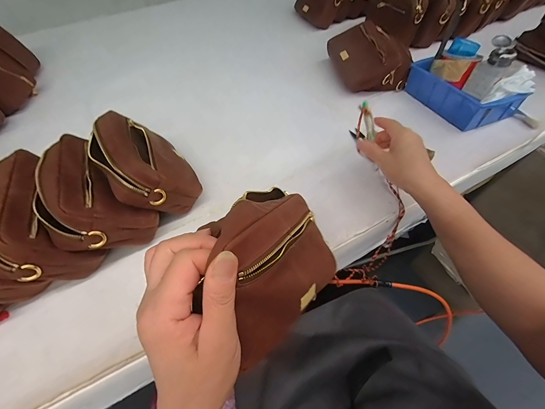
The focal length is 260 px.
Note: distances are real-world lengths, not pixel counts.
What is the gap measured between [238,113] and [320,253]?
42.7 centimetres

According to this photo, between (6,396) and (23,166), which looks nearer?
(6,396)

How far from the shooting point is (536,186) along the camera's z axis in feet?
1.91

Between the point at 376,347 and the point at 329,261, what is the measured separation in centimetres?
22.2

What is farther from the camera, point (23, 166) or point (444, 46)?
point (444, 46)

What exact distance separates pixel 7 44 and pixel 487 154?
4.040ft

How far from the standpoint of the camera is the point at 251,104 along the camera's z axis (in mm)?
613

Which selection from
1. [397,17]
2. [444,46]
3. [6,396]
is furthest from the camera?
[397,17]

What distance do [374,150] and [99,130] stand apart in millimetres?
406

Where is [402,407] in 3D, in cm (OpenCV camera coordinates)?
(18.7, 29.2, 37.0)

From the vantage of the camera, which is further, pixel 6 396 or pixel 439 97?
pixel 439 97

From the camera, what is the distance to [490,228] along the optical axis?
1.054 ft

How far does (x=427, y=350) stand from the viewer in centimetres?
42.5

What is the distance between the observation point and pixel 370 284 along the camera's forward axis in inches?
21.40

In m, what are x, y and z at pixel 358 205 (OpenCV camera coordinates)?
(0.151, 0.001, 0.454)

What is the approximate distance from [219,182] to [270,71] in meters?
0.37

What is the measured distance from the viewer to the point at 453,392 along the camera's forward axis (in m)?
0.37

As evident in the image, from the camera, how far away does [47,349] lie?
12.38 inches

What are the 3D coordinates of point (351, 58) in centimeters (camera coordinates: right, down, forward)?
(19.0, -35.3, 62.4)

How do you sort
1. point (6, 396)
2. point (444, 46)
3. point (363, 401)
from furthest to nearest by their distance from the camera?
point (444, 46)
point (363, 401)
point (6, 396)

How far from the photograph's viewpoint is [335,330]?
0.50 meters

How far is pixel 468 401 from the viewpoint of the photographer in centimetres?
36.4

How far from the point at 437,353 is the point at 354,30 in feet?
2.35
